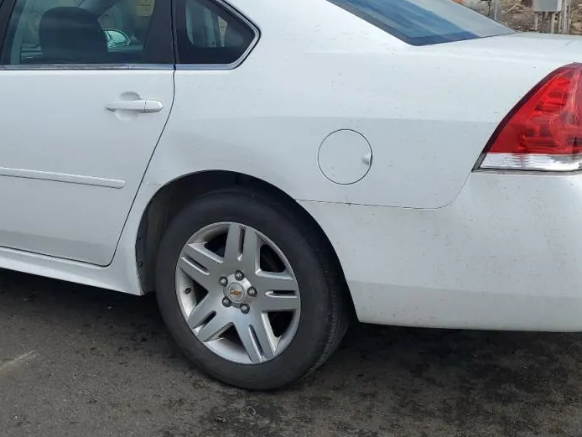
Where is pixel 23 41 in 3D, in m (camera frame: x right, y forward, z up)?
(-1.17, 3.84, 0.78)

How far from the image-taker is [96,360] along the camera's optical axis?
370 cm

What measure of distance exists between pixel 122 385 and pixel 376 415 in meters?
0.98

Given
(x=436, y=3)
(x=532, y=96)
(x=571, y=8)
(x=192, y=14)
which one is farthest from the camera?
(x=571, y=8)

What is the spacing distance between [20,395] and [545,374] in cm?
205

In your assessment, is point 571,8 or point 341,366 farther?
point 571,8

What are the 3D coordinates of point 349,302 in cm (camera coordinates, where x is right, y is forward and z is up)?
(21, 334, -31)

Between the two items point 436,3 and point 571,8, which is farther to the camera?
point 571,8

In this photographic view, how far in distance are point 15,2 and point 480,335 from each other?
2.54 meters

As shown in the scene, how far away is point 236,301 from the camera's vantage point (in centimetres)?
338

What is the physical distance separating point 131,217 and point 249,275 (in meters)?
0.55

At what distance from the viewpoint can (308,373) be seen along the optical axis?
3.34 meters

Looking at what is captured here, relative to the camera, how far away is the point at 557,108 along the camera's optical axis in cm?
289

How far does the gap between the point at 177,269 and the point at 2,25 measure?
1.42 m

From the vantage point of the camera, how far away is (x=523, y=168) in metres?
2.87

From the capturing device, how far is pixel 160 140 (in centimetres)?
337

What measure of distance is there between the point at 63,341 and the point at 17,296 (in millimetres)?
676

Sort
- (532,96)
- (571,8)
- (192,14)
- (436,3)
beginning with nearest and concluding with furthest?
1. (532,96)
2. (192,14)
3. (436,3)
4. (571,8)

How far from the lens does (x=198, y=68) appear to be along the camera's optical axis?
11.0 feet

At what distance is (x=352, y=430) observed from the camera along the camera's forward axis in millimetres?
3186

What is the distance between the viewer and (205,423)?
320 cm

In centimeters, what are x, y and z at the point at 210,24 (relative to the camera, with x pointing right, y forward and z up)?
(-31, 342, 74)

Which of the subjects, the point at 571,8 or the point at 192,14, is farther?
the point at 571,8
